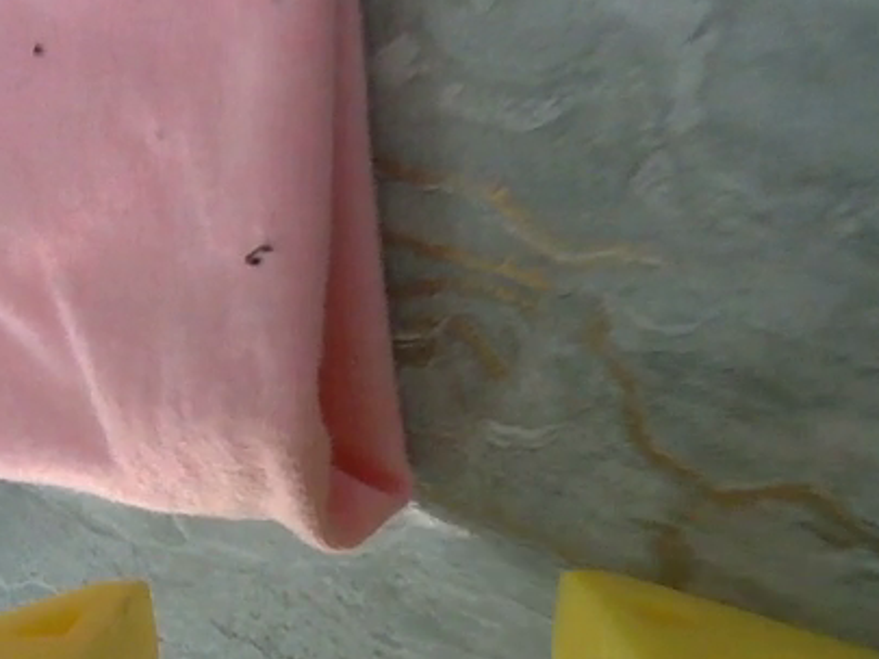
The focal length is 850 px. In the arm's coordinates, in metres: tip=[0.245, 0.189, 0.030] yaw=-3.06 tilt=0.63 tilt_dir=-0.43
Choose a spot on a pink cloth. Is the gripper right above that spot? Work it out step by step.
Pink cloth: at (11, 207)
Spot straight below the gripper: (417, 563)
Error right in the image ~ -0.060 m
Error up in the image ~ 0.045 m
Image right, in the arm's axes = (cos(yaw), sin(yaw)) = (cos(-3.06), sin(-3.06)) = (-0.997, -0.082)
Image up, in the arm's axes = (-sin(yaw), cos(yaw)) = (0.082, -0.997)
Move = error right * image right + error up * image up = -0.060 * (-0.997, -0.082) + 0.045 * (0.082, -0.997) = (0.064, -0.040) m
Goal = tip + move = (0.245, 0.189) + (0.064, -0.040) = (0.309, 0.149) m
Length of the move = sqrt(0.064**2 + (-0.040)**2) = 0.075 m
Lined up (within 0.02 m)? 0.075 >= 0.02, so no
